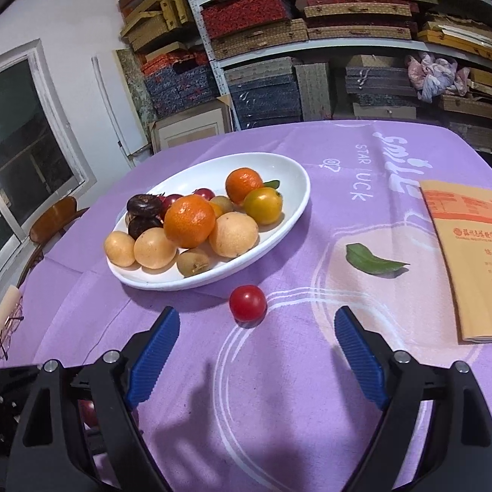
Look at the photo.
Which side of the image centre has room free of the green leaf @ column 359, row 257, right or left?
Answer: left
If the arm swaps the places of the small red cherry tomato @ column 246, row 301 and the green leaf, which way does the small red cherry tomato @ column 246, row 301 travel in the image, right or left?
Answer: right
